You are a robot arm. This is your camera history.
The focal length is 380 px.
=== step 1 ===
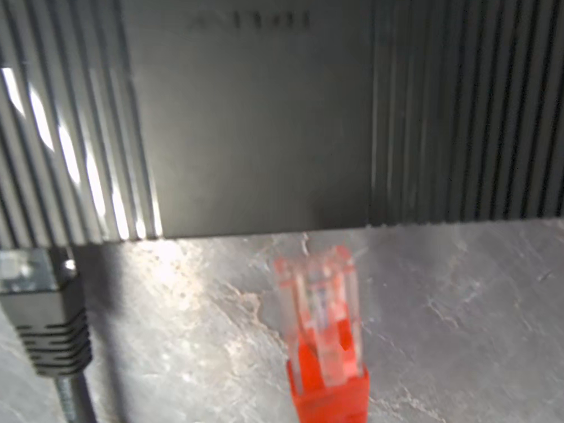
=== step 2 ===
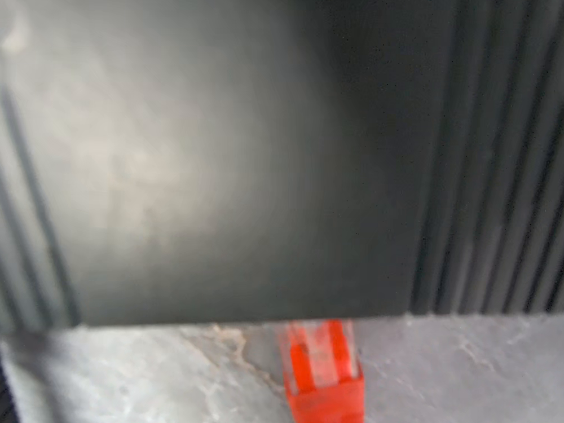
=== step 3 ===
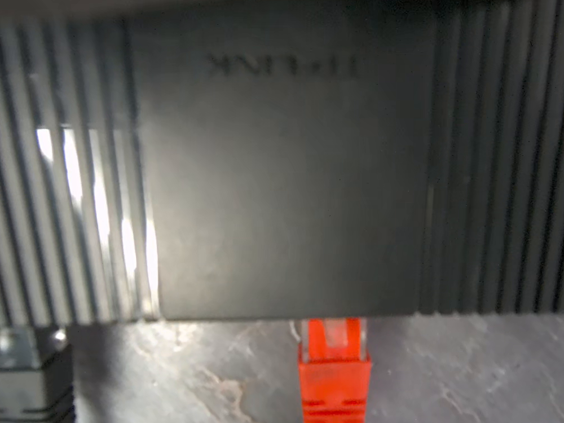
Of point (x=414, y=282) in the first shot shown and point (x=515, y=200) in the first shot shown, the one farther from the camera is point (x=414, y=282) in the first shot shown.
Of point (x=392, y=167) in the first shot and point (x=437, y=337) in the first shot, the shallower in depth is point (x=392, y=167) in the first shot.
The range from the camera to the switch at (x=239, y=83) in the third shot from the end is 65 mm.
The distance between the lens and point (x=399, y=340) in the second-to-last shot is 81 mm.
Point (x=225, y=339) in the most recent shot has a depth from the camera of 87 mm.
